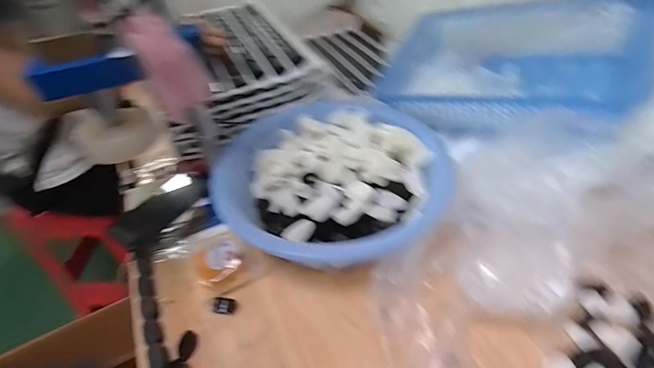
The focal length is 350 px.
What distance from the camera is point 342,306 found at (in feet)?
1.48

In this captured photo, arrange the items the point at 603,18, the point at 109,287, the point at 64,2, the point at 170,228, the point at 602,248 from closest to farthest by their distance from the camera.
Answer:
the point at 64,2 → the point at 602,248 → the point at 170,228 → the point at 603,18 → the point at 109,287

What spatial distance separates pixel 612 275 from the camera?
0.44 meters

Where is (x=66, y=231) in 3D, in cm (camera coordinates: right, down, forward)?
(-72.5, 13.1, 97.3)

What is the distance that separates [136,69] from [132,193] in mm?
271

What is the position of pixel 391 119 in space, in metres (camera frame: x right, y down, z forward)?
(0.118, -0.116, 0.633)

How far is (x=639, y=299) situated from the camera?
41.6cm

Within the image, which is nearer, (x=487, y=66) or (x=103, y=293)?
(x=487, y=66)

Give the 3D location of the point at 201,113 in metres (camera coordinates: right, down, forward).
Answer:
(-0.240, -0.136, 0.669)

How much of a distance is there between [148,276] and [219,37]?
50.8 cm

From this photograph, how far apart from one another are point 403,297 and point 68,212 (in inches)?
36.38

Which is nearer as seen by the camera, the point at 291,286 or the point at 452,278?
the point at 452,278

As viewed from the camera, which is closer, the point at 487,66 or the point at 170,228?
the point at 170,228

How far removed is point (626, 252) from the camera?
0.43 metres

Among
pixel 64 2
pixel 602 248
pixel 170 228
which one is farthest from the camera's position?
pixel 170 228

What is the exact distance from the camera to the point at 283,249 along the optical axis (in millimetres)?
411

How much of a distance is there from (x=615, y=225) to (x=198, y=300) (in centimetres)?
55.3

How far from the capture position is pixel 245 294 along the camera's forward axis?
49.2 centimetres

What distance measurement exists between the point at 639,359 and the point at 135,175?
815 mm

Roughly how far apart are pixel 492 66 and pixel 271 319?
64.5 centimetres

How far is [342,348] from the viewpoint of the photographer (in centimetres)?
42.0

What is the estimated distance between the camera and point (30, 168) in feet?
2.52

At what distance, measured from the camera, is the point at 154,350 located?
440 mm
